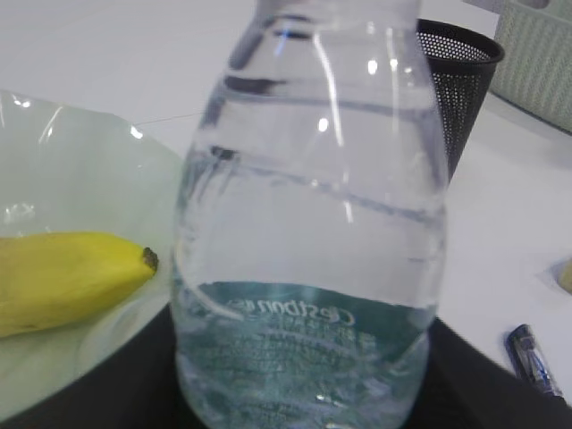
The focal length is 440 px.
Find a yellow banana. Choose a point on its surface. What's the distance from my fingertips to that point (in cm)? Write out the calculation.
Where the fingertips would meet: pixel (294, 315), depth ≈ 12.0 cm
Yellow banana: pixel (67, 278), depth ≈ 16.7 cm
Forward = object depth − fingertip depth = 16.7 − 12.0 = 4.7 cm
Right of the fingertips ≈ -8.5 cm
Down from the fingertips ≈ -0.2 cm
Total distance = √(forward² + right² + down²) = √(4.7² + (-8.5)² + (-0.2)²) = 9.7 cm
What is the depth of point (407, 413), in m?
0.097
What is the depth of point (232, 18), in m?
0.612
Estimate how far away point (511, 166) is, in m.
0.366
